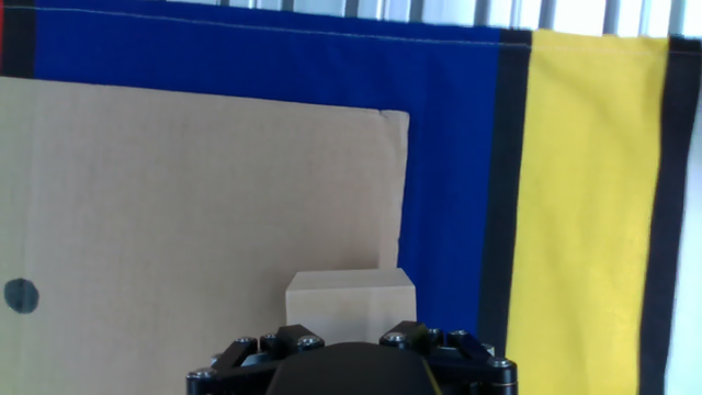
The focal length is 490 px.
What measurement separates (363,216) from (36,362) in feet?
0.730

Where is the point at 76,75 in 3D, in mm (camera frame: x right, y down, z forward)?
(-171, -79, 305)

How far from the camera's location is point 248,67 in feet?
0.996

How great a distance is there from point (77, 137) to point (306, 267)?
0.526ft

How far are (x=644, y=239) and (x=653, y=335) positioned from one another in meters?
0.060

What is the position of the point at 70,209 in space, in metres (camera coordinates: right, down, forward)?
(-0.174, 0.003, 0.304)

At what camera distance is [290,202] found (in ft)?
0.993

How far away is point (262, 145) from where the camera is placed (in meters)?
0.302

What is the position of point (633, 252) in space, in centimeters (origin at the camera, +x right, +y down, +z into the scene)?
(17.0, 2.9, 30.4)

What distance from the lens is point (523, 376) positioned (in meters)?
0.309

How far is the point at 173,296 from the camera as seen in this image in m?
0.305

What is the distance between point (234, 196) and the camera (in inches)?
11.92

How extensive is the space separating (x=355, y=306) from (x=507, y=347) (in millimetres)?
156

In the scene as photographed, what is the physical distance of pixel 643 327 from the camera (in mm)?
306

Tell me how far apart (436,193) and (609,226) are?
10.7 cm

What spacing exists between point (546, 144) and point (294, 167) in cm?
15.4

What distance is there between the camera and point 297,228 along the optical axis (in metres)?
0.303

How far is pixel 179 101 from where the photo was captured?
0.302 meters
